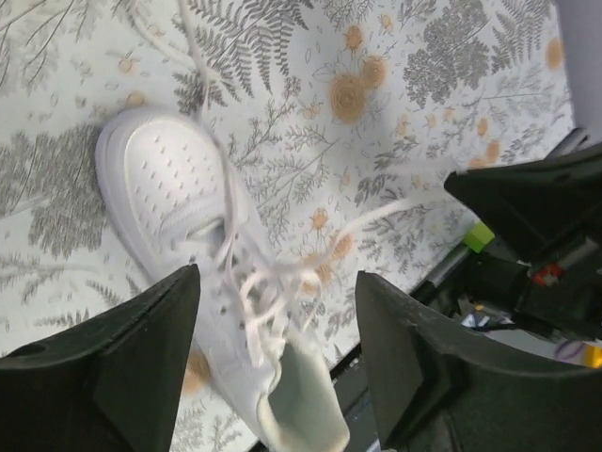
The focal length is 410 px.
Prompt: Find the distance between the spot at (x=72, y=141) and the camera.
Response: 272 mm

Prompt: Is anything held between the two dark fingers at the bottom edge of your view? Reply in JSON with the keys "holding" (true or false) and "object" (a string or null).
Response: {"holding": false, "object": null}

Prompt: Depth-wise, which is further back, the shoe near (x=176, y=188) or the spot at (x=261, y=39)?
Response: the spot at (x=261, y=39)

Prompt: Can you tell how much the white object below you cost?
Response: No, I can't tell its price from a photo.

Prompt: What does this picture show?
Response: It shows a white shoe-like object with loose pale laces on a white surface printed with ferns and flowers, with dark gripper fingers at the bottom and another dark gripper at the right.

